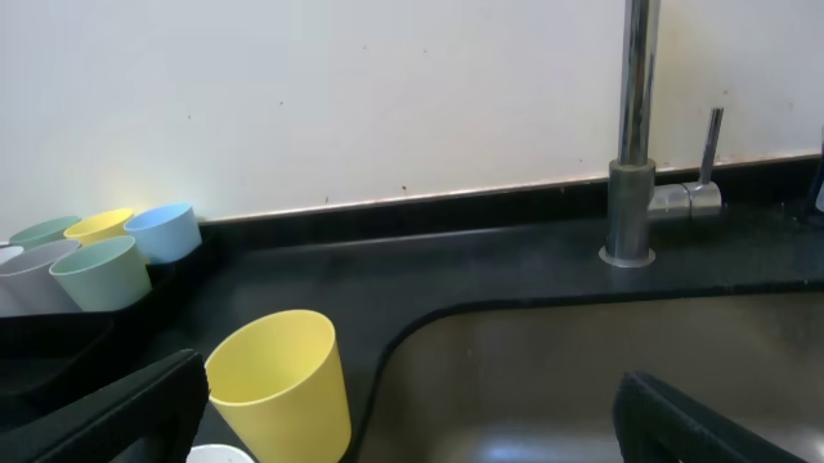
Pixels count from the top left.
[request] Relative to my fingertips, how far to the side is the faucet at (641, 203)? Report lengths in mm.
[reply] 197 to the right
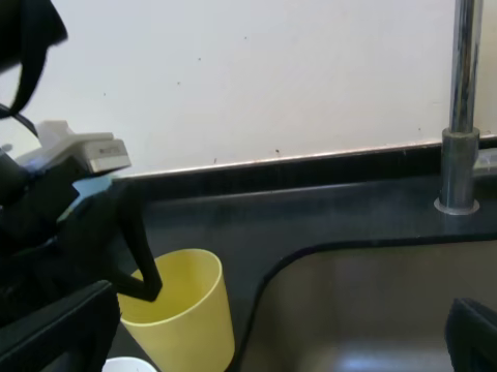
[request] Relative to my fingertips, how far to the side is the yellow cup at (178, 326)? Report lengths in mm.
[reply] 67 to the left
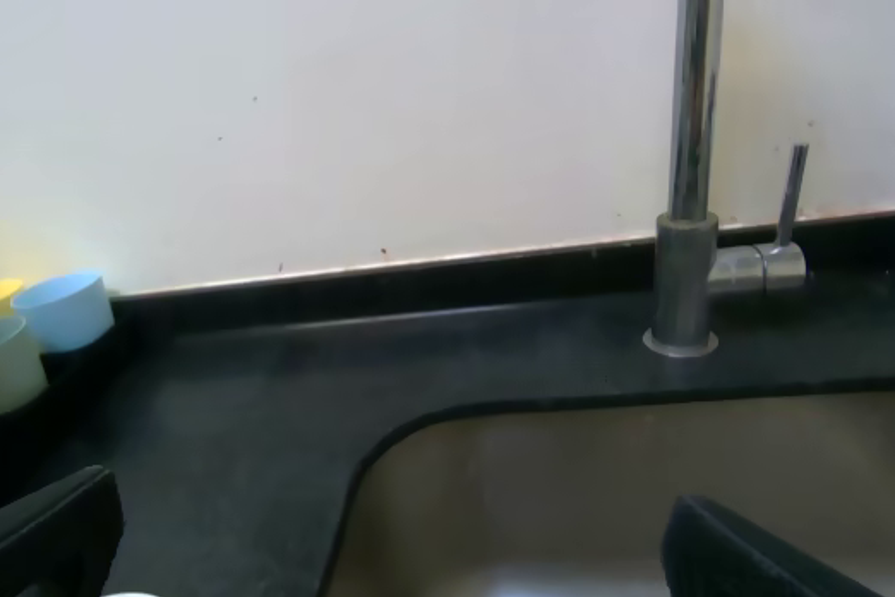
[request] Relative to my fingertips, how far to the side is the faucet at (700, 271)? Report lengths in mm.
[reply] 198 to the right
